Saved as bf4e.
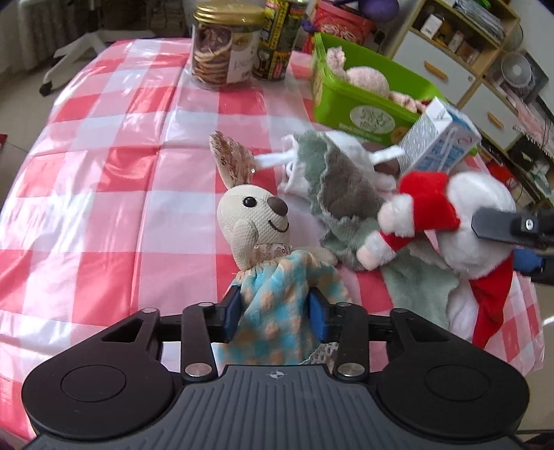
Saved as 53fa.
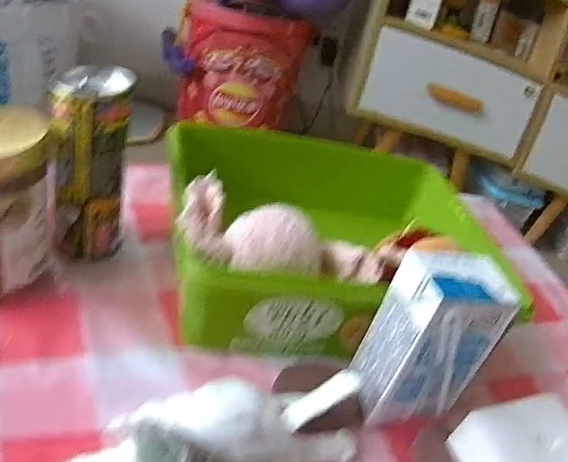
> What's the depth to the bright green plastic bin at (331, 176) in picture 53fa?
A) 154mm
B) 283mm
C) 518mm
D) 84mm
C
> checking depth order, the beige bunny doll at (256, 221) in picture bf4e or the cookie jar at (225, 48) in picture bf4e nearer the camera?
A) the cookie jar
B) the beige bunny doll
B
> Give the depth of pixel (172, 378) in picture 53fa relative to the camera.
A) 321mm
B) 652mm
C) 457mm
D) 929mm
A
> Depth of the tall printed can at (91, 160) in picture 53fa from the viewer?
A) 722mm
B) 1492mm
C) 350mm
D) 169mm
C
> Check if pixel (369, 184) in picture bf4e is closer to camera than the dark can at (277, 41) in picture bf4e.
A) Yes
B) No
A
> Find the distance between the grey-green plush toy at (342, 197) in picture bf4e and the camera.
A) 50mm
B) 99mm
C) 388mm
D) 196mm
D
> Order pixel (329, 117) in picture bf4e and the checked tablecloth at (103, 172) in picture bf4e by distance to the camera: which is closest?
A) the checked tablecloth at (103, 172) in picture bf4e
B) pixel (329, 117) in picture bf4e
A
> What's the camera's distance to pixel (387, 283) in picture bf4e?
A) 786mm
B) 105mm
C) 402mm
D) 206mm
D
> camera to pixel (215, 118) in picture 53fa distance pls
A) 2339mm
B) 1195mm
B
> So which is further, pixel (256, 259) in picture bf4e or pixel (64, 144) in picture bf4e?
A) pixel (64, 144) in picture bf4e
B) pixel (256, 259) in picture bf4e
A
